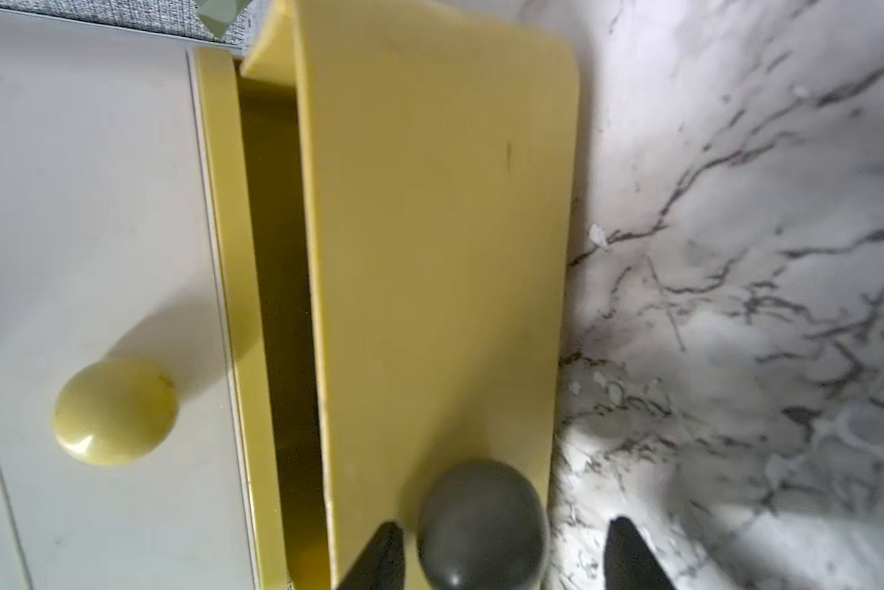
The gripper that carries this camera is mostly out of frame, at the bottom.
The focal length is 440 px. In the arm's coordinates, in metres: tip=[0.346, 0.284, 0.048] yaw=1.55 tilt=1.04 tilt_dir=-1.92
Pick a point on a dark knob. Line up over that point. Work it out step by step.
Dark knob: at (482, 538)
Spot straight below the gripper: (496, 553)
Error right in the image ≈ 0.007 m (measured in the arm's xy plane; from this camera angle, the point appears left of the landing spot)
Error up in the image ≈ 0.010 m
Image right, in the arm's axes = (cos(yaw), sin(yaw)) = (cos(1.55), sin(1.55)) = (0.021, 1.000)
Image up, in the arm's axes = (-sin(yaw), cos(yaw)) = (-1.000, 0.021)
Move = error right · image right + error up · image up = 0.007 · (0.021, 1.000) + 0.010 · (-1.000, 0.021) = (-0.010, 0.007) m
Goal = tip + move = (0.346, 0.284) + (-0.010, 0.007) = (0.336, 0.291) m
Length of the move = √((-0.010)² + 0.007²) = 0.012 m
Already lined up (within 0.02 m)? 0.012 < 0.02, so yes
